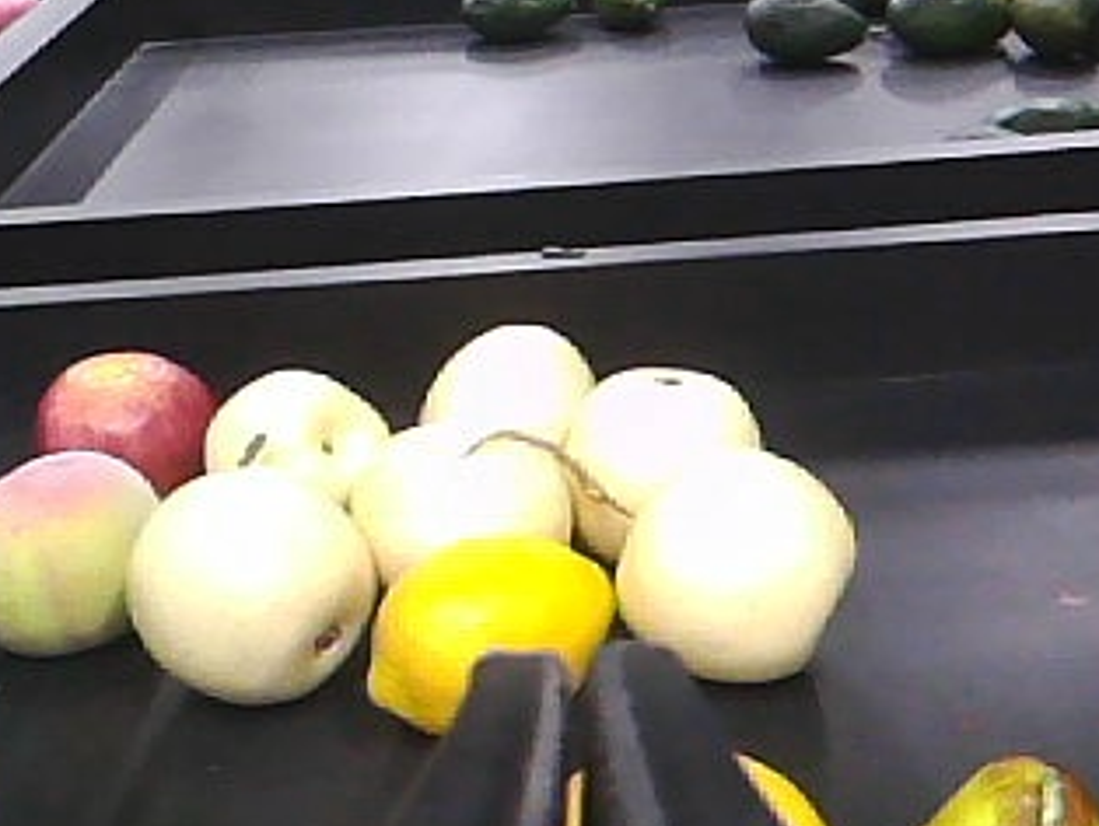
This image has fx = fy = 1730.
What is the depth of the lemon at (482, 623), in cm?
59.3
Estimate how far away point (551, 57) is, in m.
1.45
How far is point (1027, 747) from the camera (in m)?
0.56
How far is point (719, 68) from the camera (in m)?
1.39
